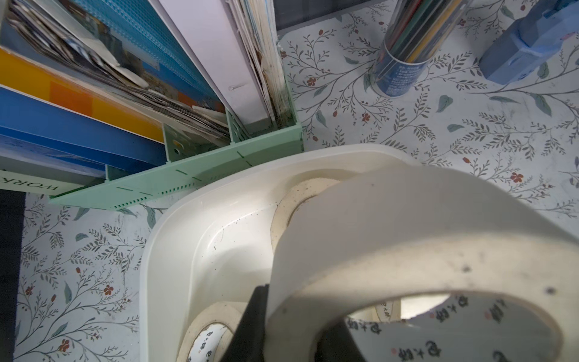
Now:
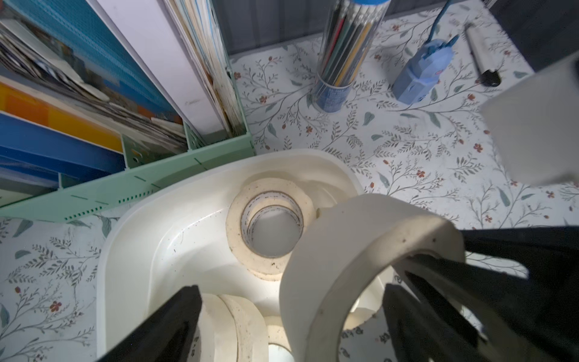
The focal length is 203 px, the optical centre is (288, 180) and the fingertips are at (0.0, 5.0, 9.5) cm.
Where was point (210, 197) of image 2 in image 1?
[254, 194]
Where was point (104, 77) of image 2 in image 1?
[143, 60]
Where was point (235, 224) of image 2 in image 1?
[280, 231]
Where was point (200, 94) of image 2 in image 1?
[245, 77]
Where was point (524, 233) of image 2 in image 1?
out of view
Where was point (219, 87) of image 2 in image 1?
[267, 67]
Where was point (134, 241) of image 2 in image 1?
[177, 236]
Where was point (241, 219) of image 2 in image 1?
[287, 225]
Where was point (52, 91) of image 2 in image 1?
[87, 77]
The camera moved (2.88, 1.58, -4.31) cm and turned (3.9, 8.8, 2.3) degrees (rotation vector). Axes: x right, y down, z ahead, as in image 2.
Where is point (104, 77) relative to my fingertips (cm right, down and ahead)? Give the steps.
Match in image 1: (143, 60)
Lens distortion: small
With the camera's turn undone = (143, 60) rotated by (-3.9, -8.8, -2.3) degrees = (92, 70)
Disparity in x = 92 − 104 = -12 px
Pixels from centre = 92 − 288 = -196 px
Depth = (focal length × move right − pixels from centre × move ahead) ÷ disparity = (203 × 2.88 − (-196) × (-4.31)) ÷ (-12) = (584.64 − 844.76) ÷ (-12) = -260.12 ÷ (-12) = 21.7 cm
Right of the camera ≈ -19.8 cm
Down from the camera ≈ -10.3 cm
Offset = (right, down, depth) − fingertips = (-19.8, -10.3, 21.7) − (0.0, 5.0, 9.5) = (-19.8, -15.3, 12.2) cm
Between the fingers? no
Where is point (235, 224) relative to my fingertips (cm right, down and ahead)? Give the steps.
Match in image 1: (280, 231)
Lens distortion: small
With the camera's turn undone = (280, 231) rotated by (-3.9, -8.8, -2.3) degrees = (250, 248)
Disparity in y = 248 − 224 = 24 px
Pixels from centre = 248 − 180 = 68 px
Depth = (focal length × move down − pixels from centre × move ahead) ÷ disparity = (203 × 1.58 − 68 × (-4.31)) ÷ 24 = (320.74 − (-293.08)) ÷ 24 = 613.82 ÷ 24 = 25.6 cm
Right of the camera ≈ -6.8 cm
Down from the camera ≈ 5.2 cm
Offset = (right, down, depth) − fingertips = (-6.8, 5.2, 25.6) − (0.0, 5.0, 9.5) = (-6.8, 0.2, 16.1) cm
Between the fingers? no
